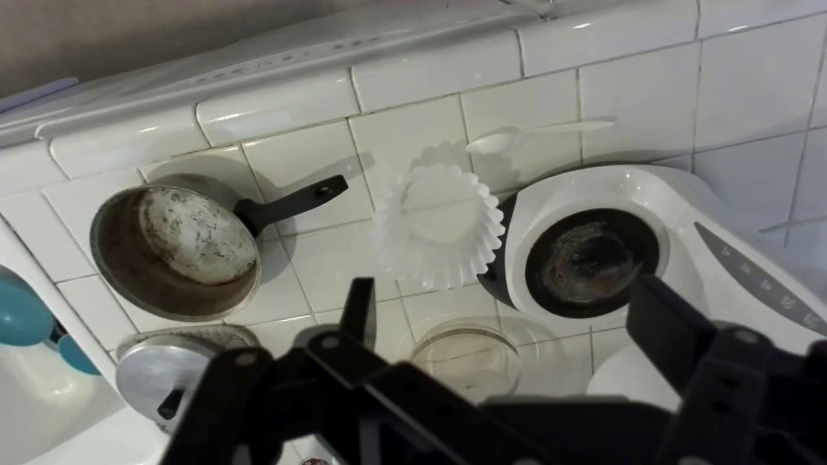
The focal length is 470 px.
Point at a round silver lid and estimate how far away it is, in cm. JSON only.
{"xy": [162, 367], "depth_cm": 57.7}
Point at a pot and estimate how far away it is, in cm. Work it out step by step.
Pixel: (176, 239)
Opposite edges: (217, 318), (218, 181)
Apparent size = sqrt((218 - 217)**2 + (318 - 181)**2) = 137 px
Physical size ~ 14.9 cm
Distance = focal length * physical size / apparent size = 470 * 14.9 / 137 = 51.1 cm
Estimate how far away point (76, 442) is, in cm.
82.3
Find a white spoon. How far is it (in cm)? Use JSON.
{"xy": [492, 144], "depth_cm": 47.1}
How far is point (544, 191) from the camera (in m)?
0.47
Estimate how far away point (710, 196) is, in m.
0.43
